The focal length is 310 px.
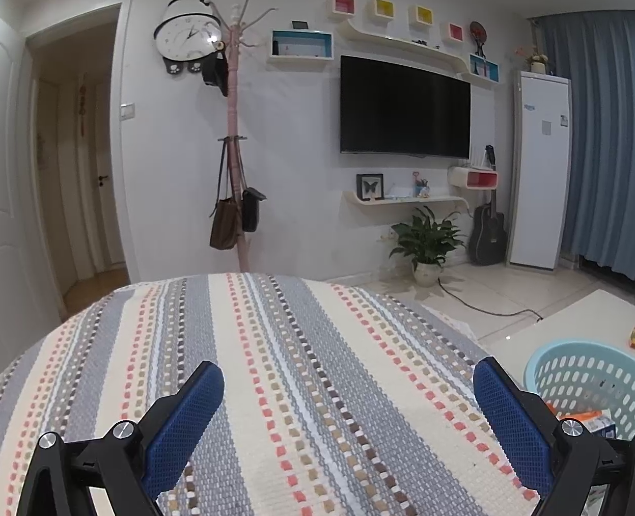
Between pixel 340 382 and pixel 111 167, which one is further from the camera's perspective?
pixel 111 167

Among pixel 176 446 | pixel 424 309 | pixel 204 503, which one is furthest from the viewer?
pixel 424 309

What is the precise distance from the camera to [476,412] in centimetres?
19.5

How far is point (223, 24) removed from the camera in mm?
1325

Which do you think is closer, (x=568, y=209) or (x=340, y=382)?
(x=340, y=382)

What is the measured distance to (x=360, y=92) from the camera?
171.6 cm

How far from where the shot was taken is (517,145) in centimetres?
212.4

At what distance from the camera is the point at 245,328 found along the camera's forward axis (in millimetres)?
327

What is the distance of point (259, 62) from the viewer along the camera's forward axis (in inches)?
60.90

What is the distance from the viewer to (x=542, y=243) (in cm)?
215.4

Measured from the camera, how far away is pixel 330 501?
0.483 ft

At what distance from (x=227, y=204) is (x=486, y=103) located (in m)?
2.184

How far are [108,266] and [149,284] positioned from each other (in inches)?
123.06

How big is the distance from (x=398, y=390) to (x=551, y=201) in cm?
262.0

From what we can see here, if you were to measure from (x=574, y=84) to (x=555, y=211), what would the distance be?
126.5 cm

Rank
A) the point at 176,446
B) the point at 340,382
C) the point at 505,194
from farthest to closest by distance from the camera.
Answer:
1. the point at 505,194
2. the point at 340,382
3. the point at 176,446

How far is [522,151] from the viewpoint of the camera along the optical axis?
2037 millimetres

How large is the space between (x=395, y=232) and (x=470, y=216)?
778 millimetres

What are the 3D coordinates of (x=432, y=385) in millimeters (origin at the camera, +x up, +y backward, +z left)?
(-106, -232, -94)

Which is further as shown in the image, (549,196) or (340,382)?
(549,196)

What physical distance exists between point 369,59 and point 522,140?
1.397 meters

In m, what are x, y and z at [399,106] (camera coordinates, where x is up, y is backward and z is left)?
(0.994, -1.826, -0.512)

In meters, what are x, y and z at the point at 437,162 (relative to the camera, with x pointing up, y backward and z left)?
(0.717, -2.114, -0.866)
